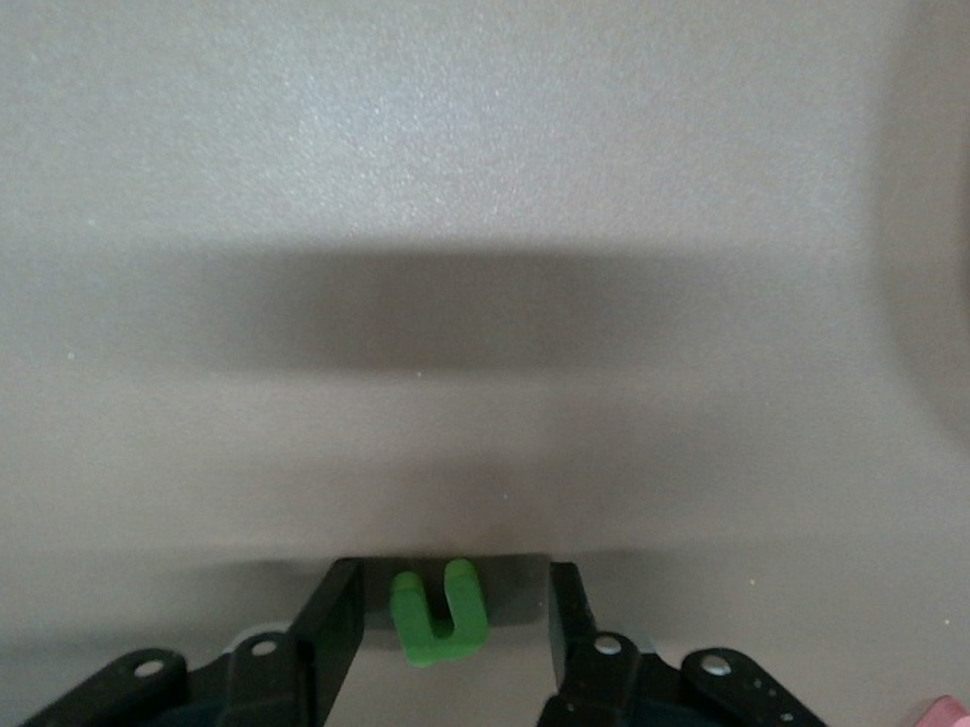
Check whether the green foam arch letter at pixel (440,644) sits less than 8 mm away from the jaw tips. No
